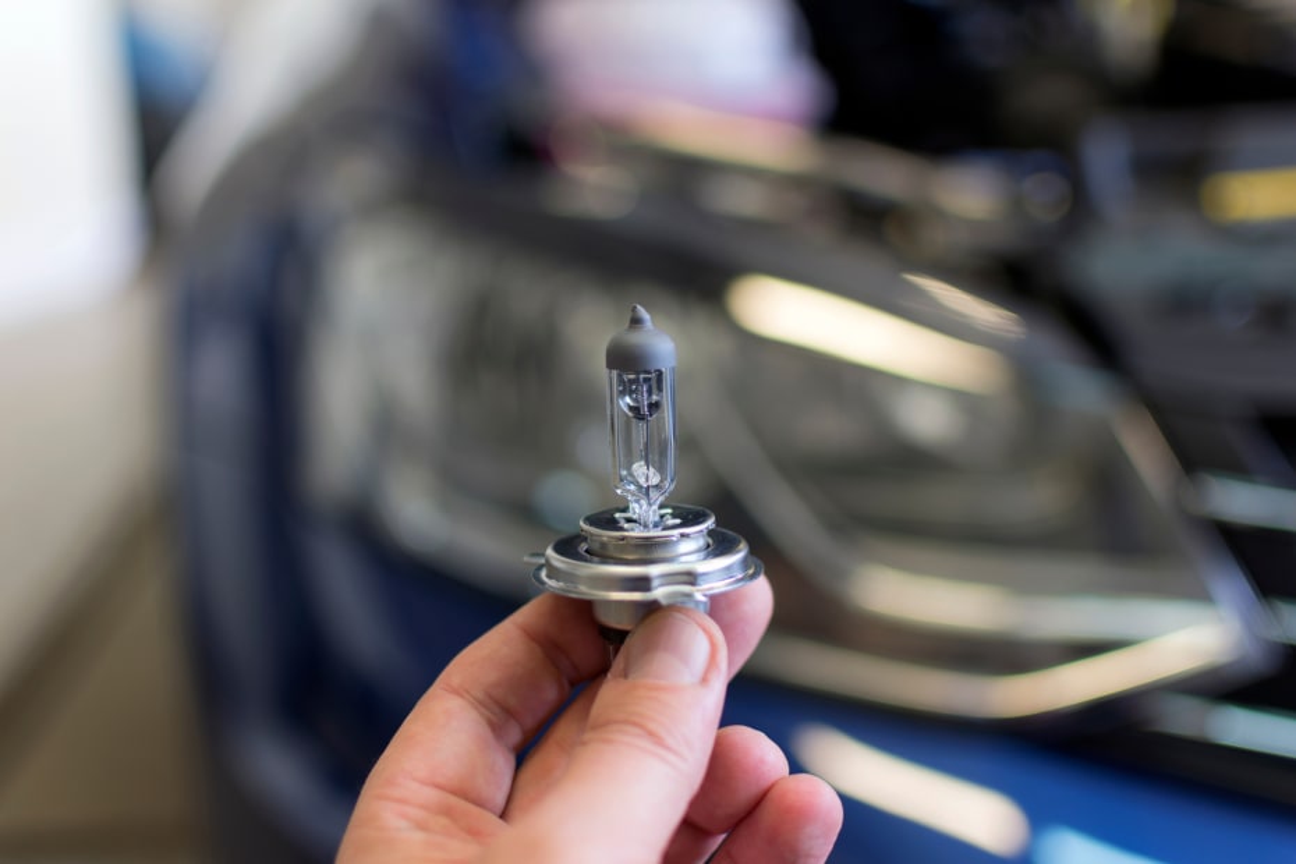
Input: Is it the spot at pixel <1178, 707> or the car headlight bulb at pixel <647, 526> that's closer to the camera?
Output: I'd say the car headlight bulb at pixel <647, 526>.
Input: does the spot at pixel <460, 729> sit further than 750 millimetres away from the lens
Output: No
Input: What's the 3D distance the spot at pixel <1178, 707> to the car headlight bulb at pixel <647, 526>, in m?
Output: About 0.242 metres apart.
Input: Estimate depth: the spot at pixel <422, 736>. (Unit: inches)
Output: It's 17.1 inches away.
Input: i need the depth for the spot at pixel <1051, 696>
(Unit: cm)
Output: 58.8 centimetres or so.
